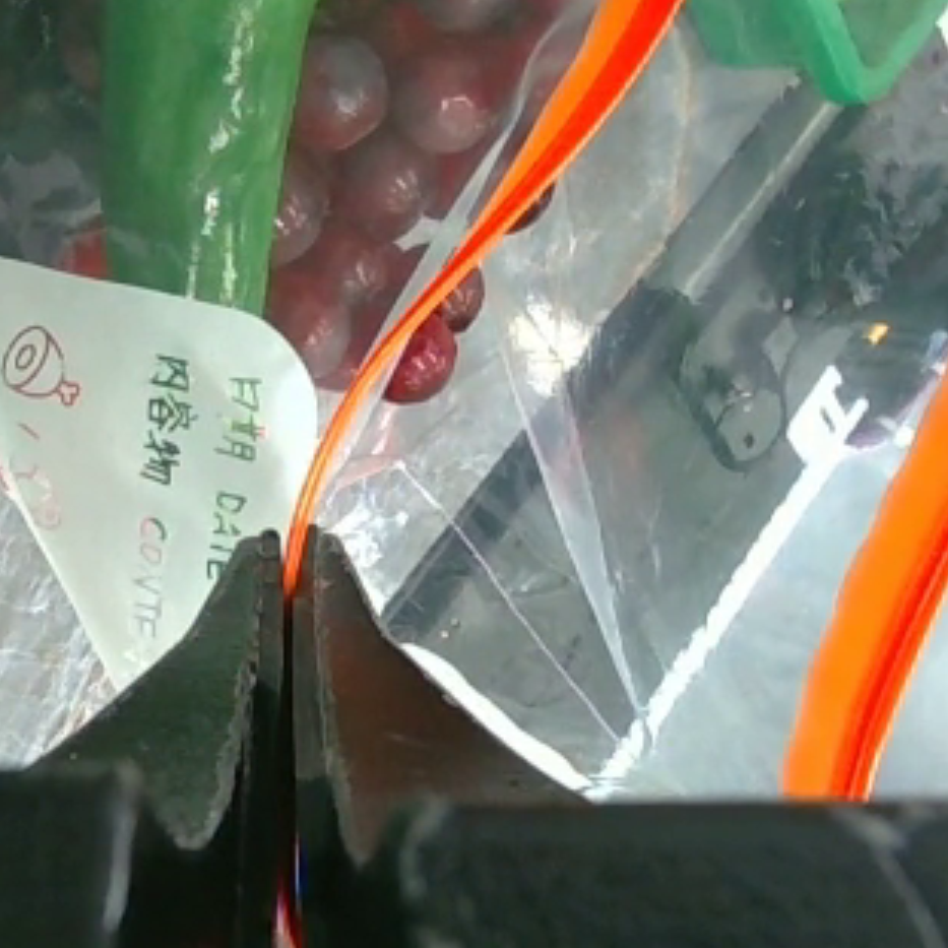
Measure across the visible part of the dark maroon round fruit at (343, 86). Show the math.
True span ≈ 2.0 cm
Edges: (333, 150), (352, 36)
Span in pixels = sqrt((352 - 333)^2 + (150 - 36)^2) = 116 px
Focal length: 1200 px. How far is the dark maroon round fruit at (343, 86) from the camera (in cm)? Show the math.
Depth = focal length * true span / span in pixels = 1200 * 2.0 / 116 = 20.7 cm
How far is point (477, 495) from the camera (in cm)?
40.8
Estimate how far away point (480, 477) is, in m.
0.41
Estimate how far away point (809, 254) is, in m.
0.48
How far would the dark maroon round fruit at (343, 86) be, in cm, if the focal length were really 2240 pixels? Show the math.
Depth = focal length * true span / span in pixels = 2240 * 2.0 / 116 = 38.6 cm
